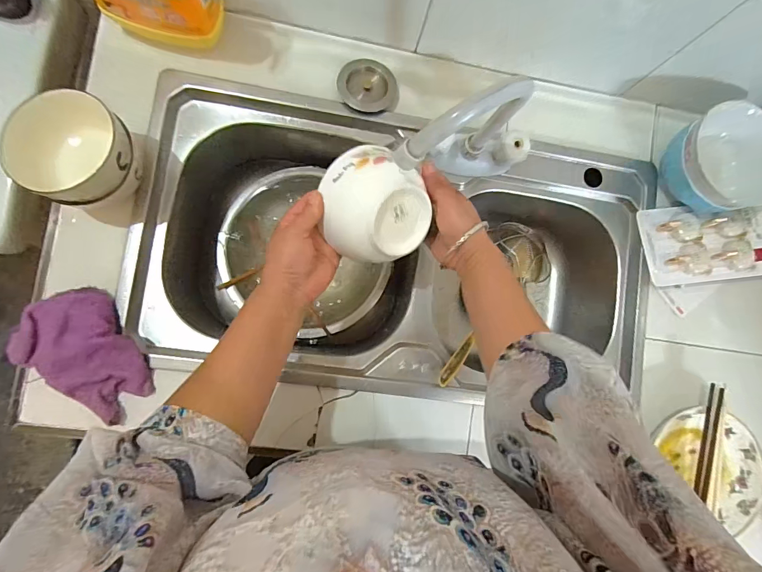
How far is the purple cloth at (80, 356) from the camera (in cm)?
49.0
